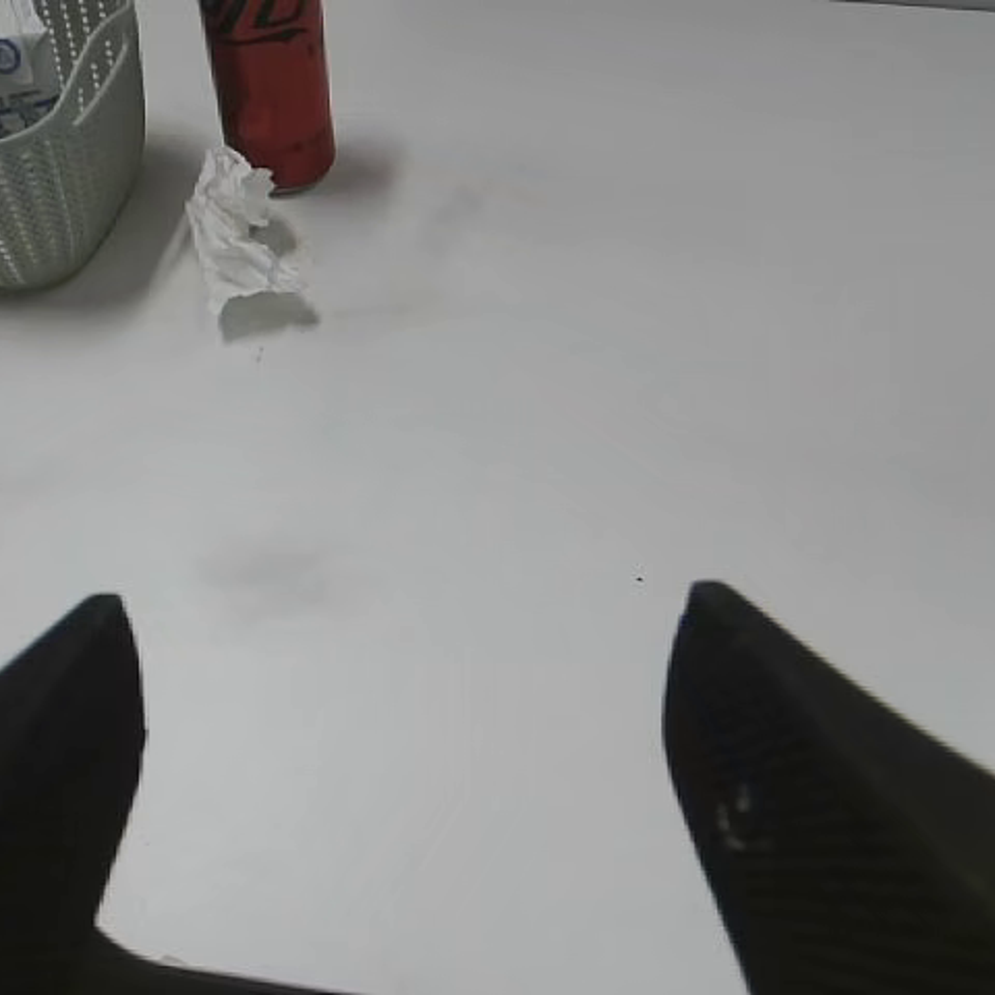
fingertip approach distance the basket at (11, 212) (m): 0.35
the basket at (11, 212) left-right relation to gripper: left
